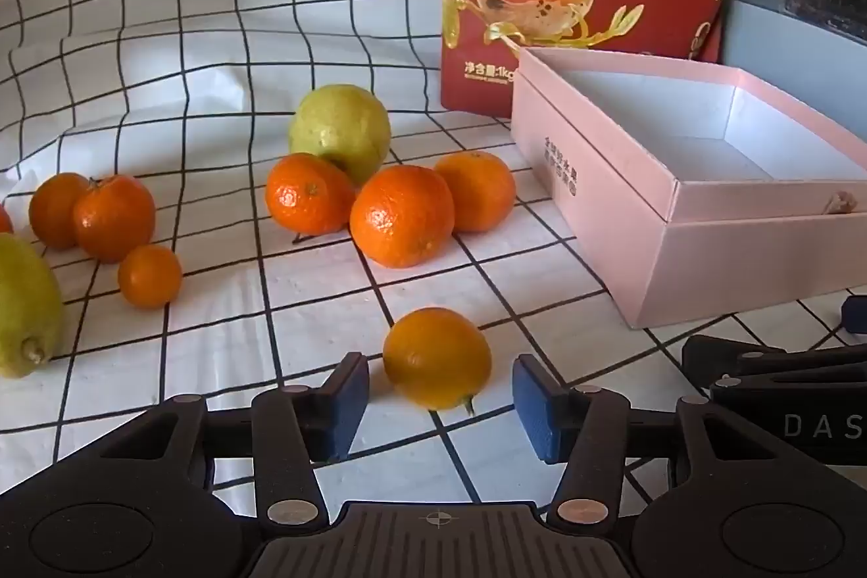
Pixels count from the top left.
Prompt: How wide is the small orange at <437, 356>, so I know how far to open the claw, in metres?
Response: 0.034 m

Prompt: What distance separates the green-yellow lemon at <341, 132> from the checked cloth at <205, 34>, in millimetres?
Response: 158 mm

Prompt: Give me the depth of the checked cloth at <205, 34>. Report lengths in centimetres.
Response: 30.2 cm

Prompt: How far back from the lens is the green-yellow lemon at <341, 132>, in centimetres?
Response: 24.9 cm

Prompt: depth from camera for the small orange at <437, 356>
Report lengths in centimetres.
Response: 14.3 cm

